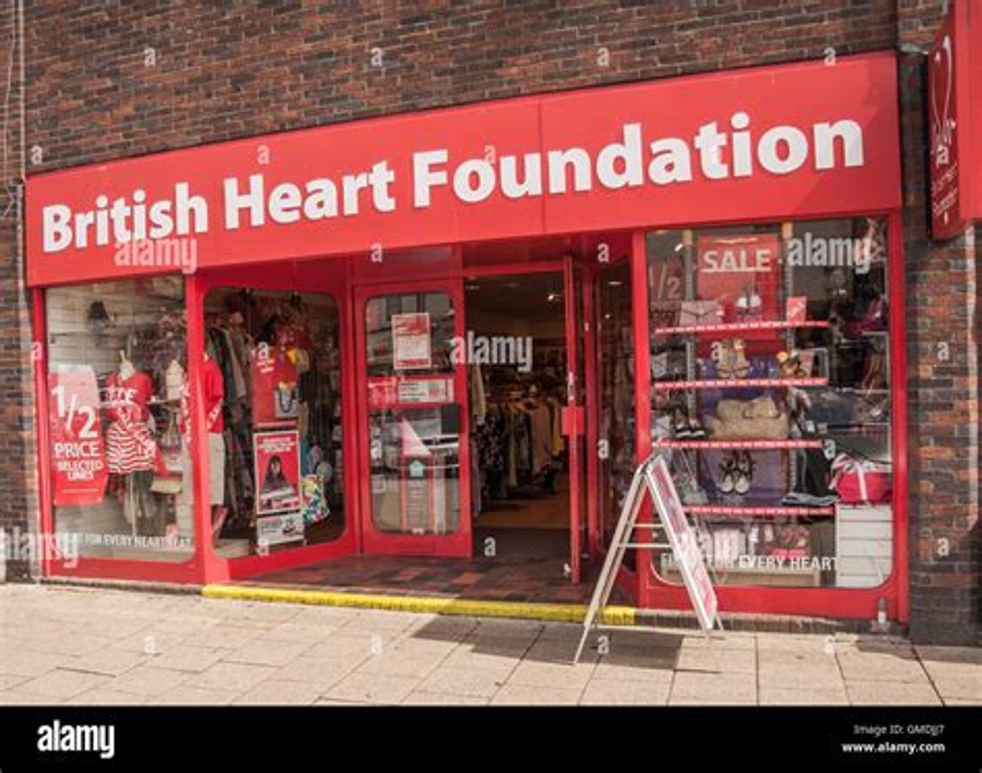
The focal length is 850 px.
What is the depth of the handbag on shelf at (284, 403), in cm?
772.7
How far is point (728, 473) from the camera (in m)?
5.875
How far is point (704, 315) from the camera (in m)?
5.902
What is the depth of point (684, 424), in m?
5.938
